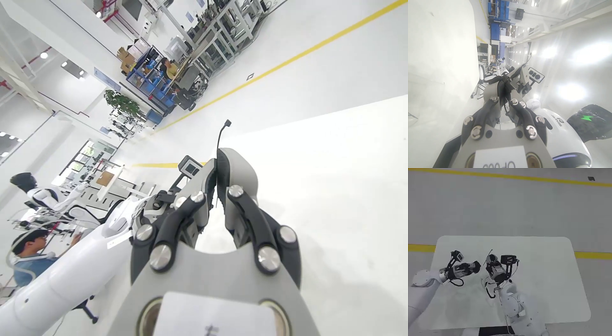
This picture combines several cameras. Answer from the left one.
For this image, is the surface at <64, 99> less than 11 feet away from the camera? Answer: Nope.
Give me the range from the camera to the surface at <136, 257>. Give it in feet. Leave out the unit. Answer: 0.2
closer to camera: the surface at <108, 54> or the surface at <276, 72>? Answer: surface at <276, 72>
